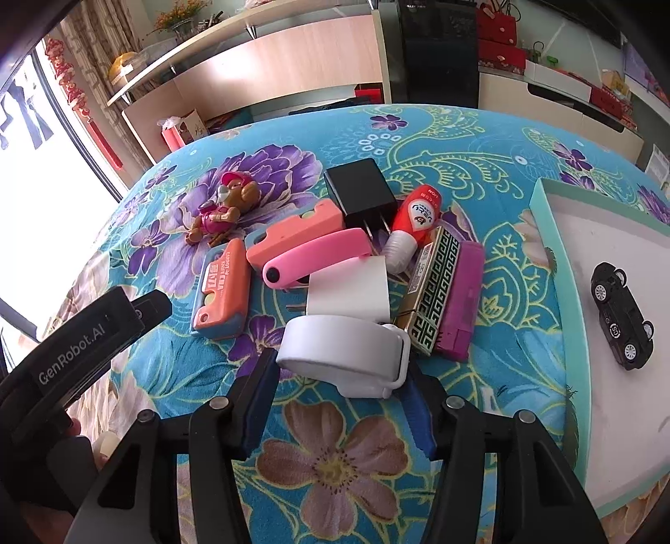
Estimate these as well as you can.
Estimate the distance between the camera and the gold-and-green patterned box at 433,293.
(A) 2.7 inches
(B) 5.1 inches
(C) 1.5 inches

(B)

At what distance from the camera does the pink oblong plastic case at 318,257 appear?
(A) 10.6 inches
(B) 1.1 inches
(C) 2.4 inches
(D) 5.0 inches

(D)

What distance separates the pink outfit at 221,204 from the camera?
(A) 2.3 inches
(B) 4.2 inches
(C) 7.8 inches
(D) 14.3 inches

(C)

Figure out whether the black plug adapter at 359,192 or the magenta plastic case at 460,293 is nearer the camera.
(A) the magenta plastic case
(B) the black plug adapter

(A)

Judging from the image, how far is the white plastic clip-shaped holder at 348,356 from the black plug adapter at 359,192?
(A) 10.1 inches
(B) 4.7 inches

(B)

